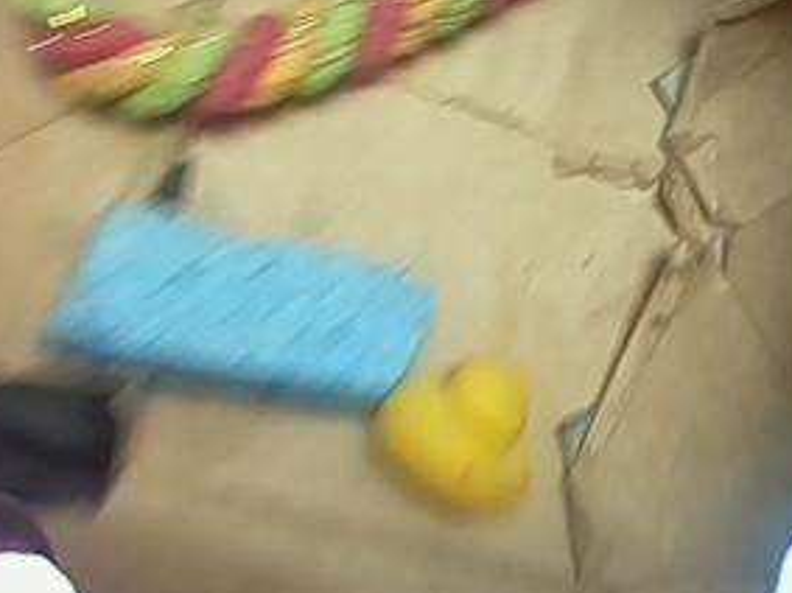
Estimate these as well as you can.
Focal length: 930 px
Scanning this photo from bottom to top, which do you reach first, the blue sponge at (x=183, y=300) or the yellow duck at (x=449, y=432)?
the yellow duck
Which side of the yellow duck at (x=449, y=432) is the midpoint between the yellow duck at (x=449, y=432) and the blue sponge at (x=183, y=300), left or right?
left
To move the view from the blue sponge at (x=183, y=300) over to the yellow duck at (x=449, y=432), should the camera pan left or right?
right
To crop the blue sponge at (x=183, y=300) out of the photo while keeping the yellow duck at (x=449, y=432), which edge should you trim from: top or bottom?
top
